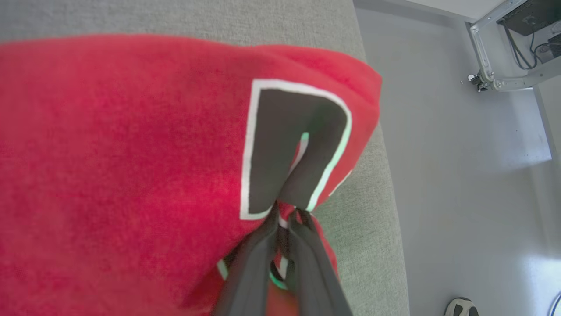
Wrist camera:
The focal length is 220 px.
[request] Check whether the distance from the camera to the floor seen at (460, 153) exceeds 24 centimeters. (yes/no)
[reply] yes
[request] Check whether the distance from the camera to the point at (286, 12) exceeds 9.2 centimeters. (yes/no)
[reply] yes
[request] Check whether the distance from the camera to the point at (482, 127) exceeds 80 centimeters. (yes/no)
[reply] no
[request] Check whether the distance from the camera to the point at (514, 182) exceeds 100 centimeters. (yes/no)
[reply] no
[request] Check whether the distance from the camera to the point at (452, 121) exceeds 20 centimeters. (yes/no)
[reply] yes
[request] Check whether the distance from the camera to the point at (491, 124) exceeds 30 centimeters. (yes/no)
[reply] yes
